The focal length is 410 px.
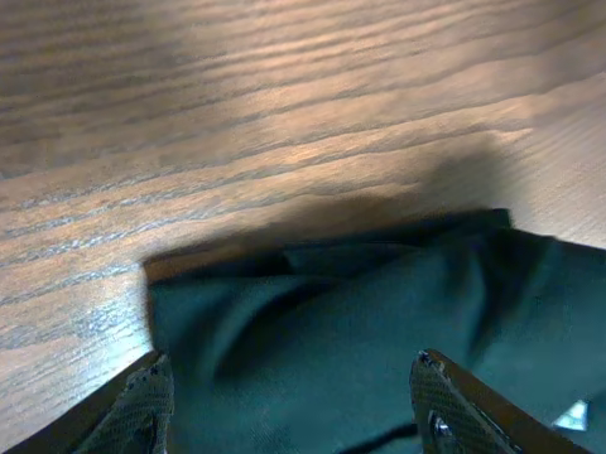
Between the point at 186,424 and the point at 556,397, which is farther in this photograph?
the point at 556,397

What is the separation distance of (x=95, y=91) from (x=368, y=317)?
5.58 inches

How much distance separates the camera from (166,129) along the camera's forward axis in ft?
0.577

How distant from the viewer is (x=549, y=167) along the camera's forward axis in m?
0.285

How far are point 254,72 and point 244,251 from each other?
0.276ft

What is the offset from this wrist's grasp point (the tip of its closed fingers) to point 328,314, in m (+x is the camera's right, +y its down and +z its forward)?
(0.013, 0.000, 0.064)

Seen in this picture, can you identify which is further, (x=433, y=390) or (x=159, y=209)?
(x=159, y=209)

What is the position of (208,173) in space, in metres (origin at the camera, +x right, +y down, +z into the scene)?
(-0.043, -0.024, 0.185)

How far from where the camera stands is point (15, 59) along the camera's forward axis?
0.151 meters

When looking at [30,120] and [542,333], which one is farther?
[542,333]

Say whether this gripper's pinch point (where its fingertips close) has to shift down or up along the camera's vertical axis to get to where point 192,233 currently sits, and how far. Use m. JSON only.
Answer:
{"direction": "up", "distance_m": 0.031}

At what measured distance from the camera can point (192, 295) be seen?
0.539 ft

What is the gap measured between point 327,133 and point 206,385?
0.429 ft

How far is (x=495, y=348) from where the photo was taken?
0.171 metres

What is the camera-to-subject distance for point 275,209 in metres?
0.200

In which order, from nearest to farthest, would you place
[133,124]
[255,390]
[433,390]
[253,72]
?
1. [433,390]
2. [255,390]
3. [133,124]
4. [253,72]

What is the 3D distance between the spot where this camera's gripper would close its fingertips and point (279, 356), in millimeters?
57

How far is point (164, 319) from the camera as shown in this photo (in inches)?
6.41

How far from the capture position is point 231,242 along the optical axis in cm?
19.1

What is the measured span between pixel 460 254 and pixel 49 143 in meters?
0.178

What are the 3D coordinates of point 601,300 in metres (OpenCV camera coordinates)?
(0.129, 0.032, 0.178)

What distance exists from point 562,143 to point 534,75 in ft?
0.174

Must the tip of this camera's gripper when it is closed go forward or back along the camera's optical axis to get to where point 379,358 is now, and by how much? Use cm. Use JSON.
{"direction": "forward", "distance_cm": 6.3}

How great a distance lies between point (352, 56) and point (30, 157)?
0.156m

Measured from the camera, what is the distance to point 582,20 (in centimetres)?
29.0

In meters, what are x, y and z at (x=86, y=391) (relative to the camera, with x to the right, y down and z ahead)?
(-0.091, 0.069, 0.168)

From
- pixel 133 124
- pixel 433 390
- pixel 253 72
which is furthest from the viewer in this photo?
pixel 253 72
